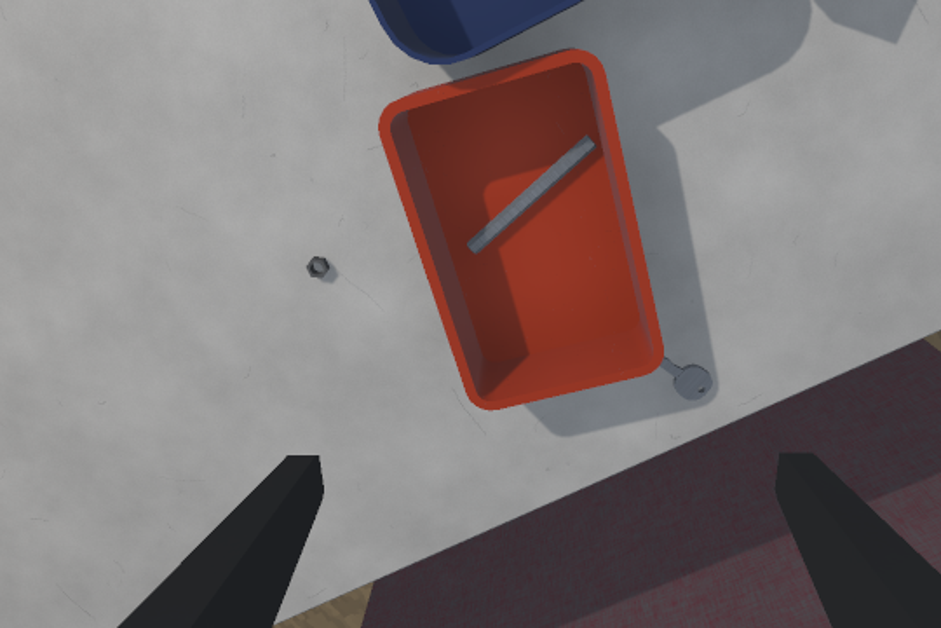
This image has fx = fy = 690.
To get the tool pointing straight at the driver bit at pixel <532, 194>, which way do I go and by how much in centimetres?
Move 0.5 cm to the left and 0.5 cm up to align with the driver bit at pixel <532, 194>.
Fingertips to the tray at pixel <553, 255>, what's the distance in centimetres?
My estimate: 23.3 cm.
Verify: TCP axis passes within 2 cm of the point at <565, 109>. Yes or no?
No.
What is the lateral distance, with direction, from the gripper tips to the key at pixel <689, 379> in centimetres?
From here, 7.9 cm to the right.
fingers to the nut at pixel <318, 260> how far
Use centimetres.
The gap is 25.5 cm.
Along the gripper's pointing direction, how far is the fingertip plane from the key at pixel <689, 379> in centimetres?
23.2 cm or so.
